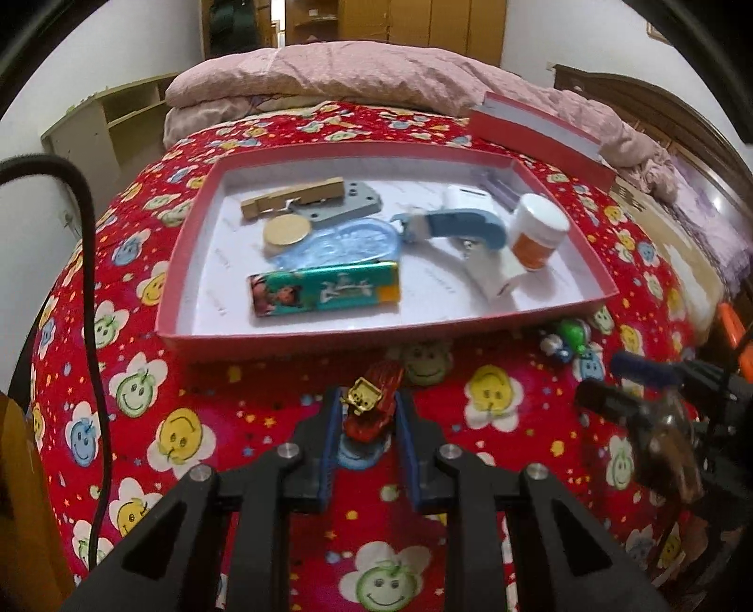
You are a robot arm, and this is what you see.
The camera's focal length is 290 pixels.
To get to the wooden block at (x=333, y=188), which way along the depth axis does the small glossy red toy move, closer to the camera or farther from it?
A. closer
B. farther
B
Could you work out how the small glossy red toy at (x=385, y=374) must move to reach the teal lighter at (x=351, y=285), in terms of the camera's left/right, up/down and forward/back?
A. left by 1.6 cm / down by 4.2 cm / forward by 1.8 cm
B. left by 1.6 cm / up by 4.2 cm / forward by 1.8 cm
B
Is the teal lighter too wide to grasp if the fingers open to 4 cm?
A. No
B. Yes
A
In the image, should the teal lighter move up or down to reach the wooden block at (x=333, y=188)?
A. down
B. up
B
